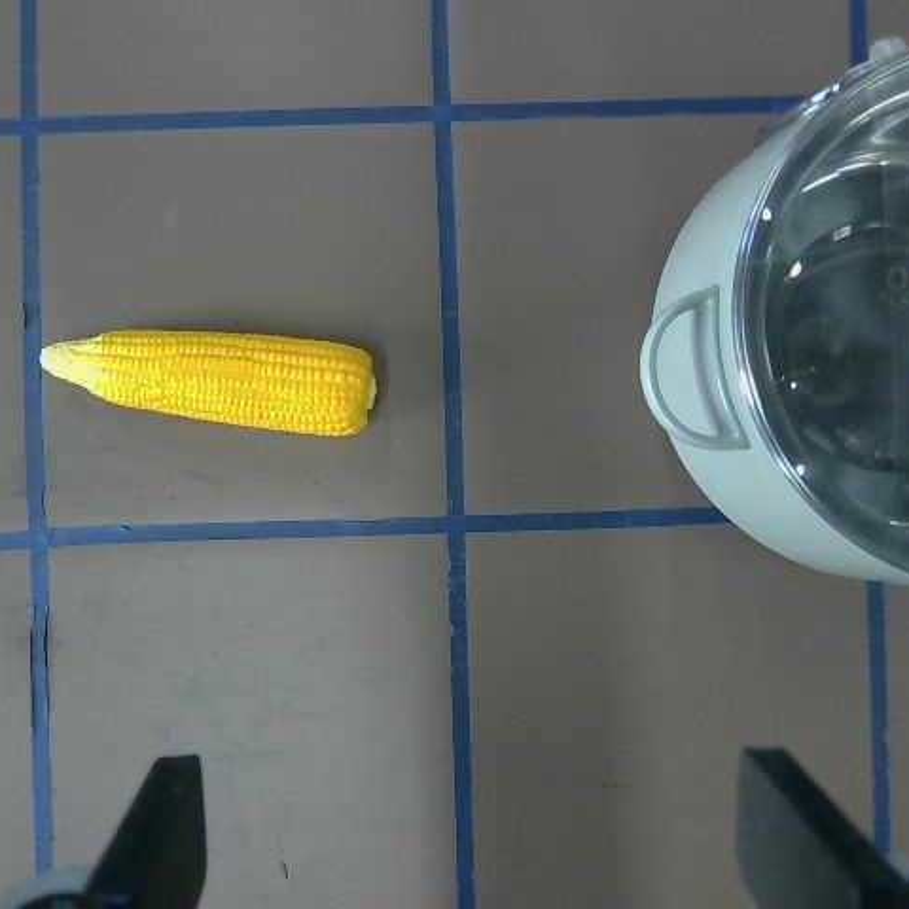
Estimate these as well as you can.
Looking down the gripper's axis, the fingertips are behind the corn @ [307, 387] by 30.4 cm.
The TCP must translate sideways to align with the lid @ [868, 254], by 23.4 cm right.
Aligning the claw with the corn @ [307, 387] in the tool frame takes 5.8 cm left and 6.2 cm up.
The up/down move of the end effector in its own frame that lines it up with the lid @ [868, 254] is 13.1 cm up.
